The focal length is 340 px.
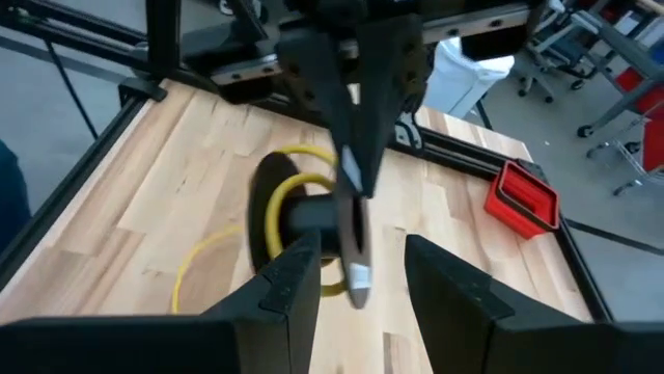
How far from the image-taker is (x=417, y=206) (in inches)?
21.16

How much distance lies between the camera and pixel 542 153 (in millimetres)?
2545

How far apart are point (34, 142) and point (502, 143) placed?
1.518m

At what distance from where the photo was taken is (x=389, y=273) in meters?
0.438

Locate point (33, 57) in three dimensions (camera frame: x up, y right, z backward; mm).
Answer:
(567, -1296, -1442)

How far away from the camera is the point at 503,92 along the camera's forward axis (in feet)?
9.964

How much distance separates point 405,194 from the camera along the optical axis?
1.787ft

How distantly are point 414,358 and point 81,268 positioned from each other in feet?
1.172

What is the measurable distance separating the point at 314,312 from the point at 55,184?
1.383 m

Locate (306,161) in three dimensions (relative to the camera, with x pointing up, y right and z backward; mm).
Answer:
(42, -41, -515)

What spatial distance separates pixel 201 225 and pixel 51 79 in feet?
5.009

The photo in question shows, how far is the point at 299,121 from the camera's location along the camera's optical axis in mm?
571

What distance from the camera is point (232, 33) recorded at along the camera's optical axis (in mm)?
174

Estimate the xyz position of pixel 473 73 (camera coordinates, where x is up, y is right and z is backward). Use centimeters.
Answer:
(53.7, 65.2, -155.5)

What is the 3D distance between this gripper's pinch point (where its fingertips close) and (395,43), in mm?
94

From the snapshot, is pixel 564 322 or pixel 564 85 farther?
pixel 564 85

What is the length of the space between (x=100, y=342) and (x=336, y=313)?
367 millimetres

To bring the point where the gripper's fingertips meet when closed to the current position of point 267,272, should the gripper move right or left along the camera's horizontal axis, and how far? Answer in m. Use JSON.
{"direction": "left", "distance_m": 0.025}

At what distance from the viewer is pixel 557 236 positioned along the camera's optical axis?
1.999 feet

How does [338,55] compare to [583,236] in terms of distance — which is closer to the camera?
[338,55]

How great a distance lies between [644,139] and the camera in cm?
252.7

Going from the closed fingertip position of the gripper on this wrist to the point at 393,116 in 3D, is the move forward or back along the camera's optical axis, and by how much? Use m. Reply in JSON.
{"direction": "forward", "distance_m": 0.068}

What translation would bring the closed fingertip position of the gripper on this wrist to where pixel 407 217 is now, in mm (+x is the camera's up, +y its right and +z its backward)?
(-25, 102, -405)

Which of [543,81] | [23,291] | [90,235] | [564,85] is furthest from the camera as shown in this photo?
[564,85]

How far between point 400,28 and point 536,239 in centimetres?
57.4

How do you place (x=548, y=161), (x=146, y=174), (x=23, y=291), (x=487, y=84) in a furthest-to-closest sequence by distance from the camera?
(x=548, y=161)
(x=487, y=84)
(x=146, y=174)
(x=23, y=291)

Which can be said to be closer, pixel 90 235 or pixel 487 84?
pixel 90 235
